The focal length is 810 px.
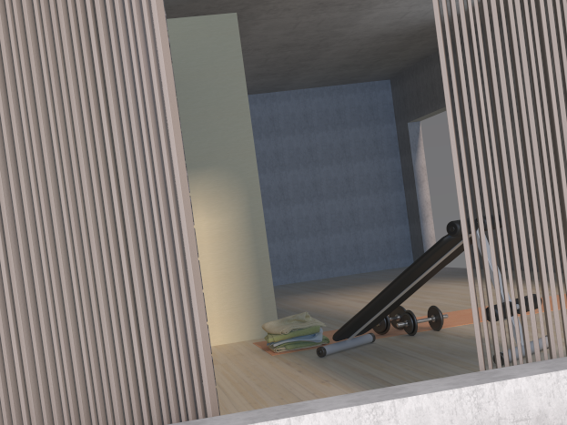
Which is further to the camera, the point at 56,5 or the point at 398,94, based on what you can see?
the point at 398,94

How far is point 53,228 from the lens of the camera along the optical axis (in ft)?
8.30

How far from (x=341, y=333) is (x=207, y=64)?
245 centimetres

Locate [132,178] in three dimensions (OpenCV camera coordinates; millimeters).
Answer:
(-483, -107, 2562)

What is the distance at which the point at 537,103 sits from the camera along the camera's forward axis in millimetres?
2877

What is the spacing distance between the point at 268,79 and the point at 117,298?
8.40 meters

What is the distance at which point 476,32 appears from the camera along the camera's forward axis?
369 inches

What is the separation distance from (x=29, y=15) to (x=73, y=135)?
0.39 m

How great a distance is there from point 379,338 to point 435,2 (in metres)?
3.07

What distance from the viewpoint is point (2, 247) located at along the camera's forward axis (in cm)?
246

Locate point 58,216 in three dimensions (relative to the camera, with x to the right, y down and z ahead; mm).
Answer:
(-712, 11, 2520)

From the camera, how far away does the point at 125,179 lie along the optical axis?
8.41 ft

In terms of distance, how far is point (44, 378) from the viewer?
2488 millimetres

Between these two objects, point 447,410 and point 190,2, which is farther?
point 190,2

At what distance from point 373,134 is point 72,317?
9.83 meters

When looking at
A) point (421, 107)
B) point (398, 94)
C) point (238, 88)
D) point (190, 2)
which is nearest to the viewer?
point (238, 88)

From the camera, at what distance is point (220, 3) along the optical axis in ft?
22.5

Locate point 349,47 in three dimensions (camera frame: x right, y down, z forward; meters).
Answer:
(0.74, -1.88, 9.43)

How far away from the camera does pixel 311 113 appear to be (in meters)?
11.8

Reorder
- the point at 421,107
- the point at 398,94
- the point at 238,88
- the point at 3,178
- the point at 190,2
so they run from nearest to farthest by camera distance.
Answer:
the point at 3,178 < the point at 238,88 < the point at 190,2 < the point at 421,107 < the point at 398,94

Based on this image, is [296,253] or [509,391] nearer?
[509,391]

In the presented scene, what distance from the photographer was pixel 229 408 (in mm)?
3859

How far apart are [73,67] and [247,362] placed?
2.99 m
